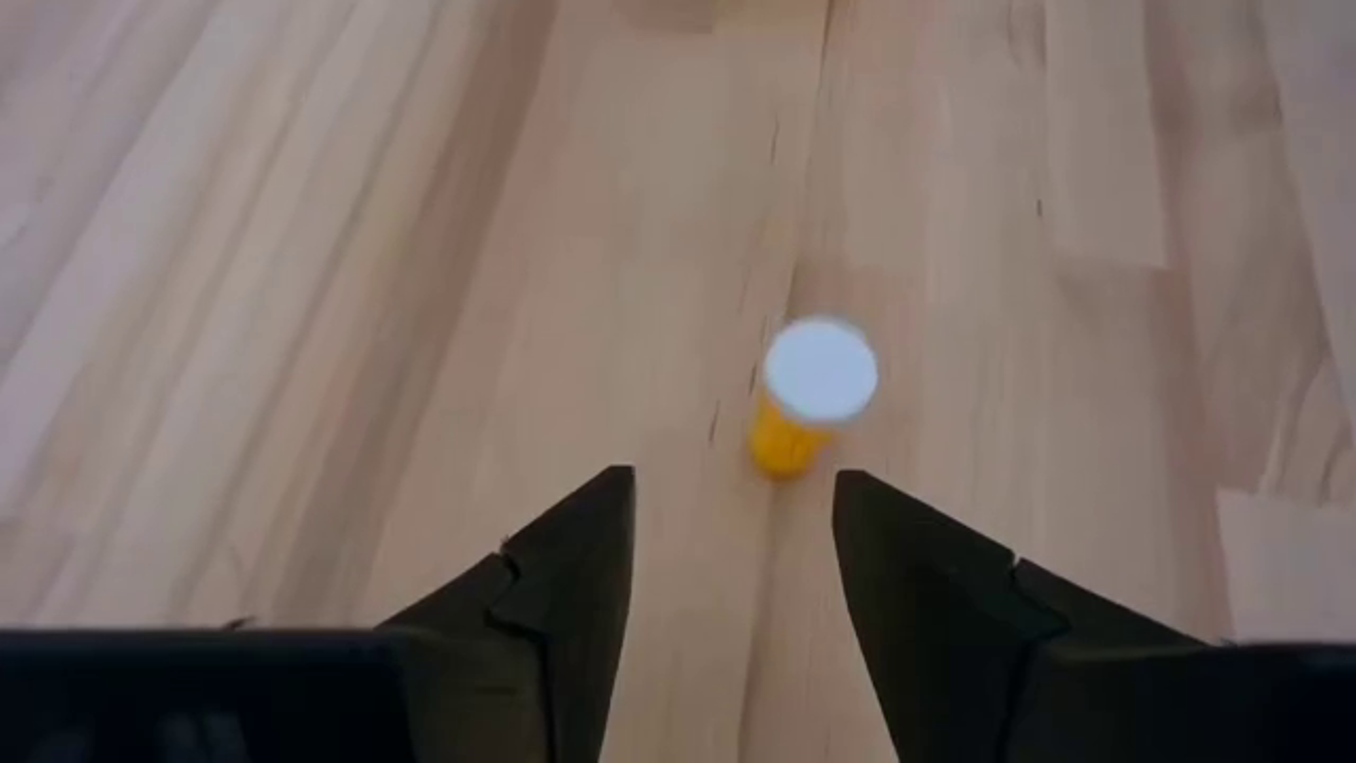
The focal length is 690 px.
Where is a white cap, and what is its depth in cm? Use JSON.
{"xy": [821, 359], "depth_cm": 16.1}
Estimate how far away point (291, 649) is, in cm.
3.7
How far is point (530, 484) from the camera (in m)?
0.204
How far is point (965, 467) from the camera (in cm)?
21.1
